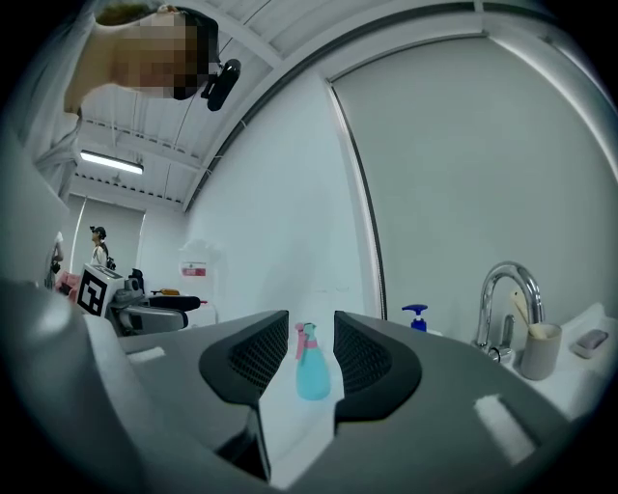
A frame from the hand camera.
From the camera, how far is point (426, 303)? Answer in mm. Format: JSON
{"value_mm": 366}
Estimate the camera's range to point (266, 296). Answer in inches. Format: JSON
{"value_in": 24}
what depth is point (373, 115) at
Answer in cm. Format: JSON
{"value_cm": 59}
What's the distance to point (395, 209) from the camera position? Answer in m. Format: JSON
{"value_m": 0.48}
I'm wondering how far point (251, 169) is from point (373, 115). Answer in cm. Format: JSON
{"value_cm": 84}
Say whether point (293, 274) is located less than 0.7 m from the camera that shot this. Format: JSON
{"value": true}
